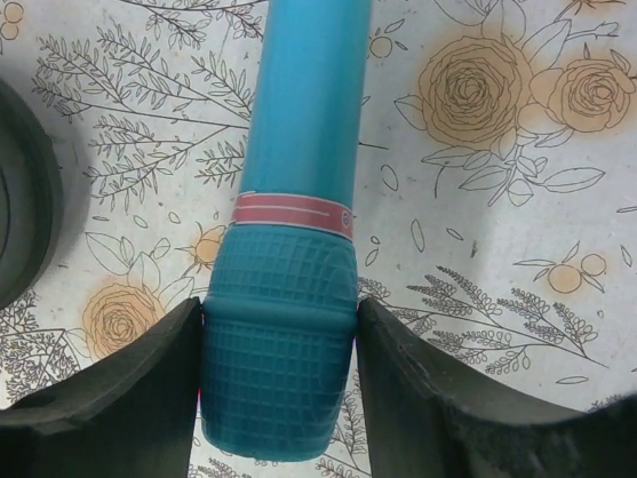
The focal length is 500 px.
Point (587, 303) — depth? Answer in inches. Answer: around 7.4 in
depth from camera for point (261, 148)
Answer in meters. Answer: around 0.136 m
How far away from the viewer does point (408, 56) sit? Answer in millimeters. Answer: around 191 mm
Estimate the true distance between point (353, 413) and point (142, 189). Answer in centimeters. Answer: around 12.8 cm
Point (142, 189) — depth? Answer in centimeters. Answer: around 20.5 cm
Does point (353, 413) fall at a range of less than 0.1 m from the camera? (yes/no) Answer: no
